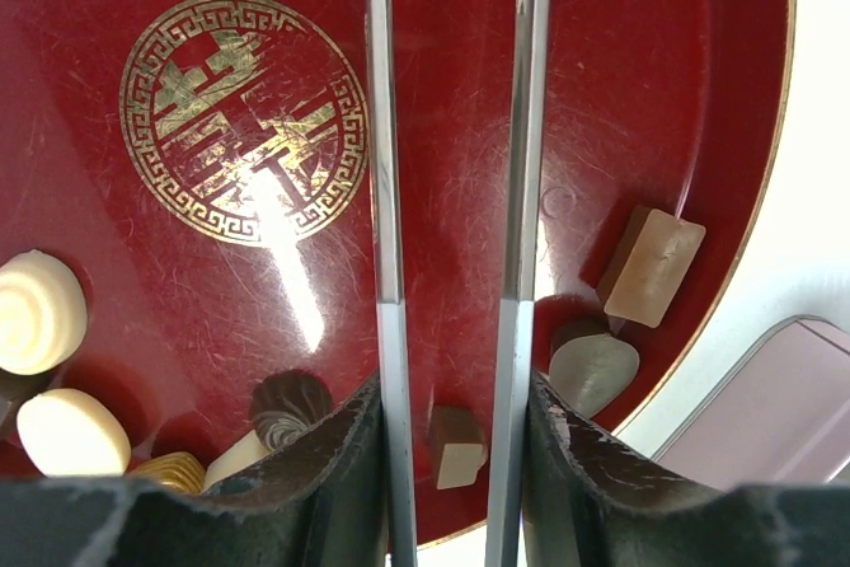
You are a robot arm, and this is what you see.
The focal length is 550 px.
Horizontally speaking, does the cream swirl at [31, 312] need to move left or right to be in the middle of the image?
Right
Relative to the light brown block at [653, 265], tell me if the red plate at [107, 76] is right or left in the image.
Left
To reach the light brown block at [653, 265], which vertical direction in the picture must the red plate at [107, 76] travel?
Down
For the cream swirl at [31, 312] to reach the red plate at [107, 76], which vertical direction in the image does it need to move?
Up
